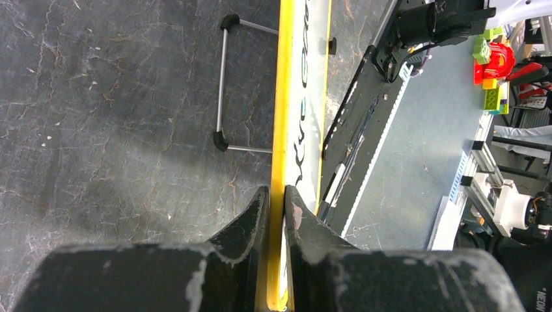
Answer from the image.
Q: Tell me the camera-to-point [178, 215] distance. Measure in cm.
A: 31.4 centimeters
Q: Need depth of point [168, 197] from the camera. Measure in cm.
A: 30.6 centimeters
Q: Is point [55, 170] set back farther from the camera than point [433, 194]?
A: Nope
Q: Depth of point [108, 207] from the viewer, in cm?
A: 27.2 centimeters
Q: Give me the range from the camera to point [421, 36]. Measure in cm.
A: 47.9 centimeters
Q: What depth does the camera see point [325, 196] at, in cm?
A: 45.3 centimeters
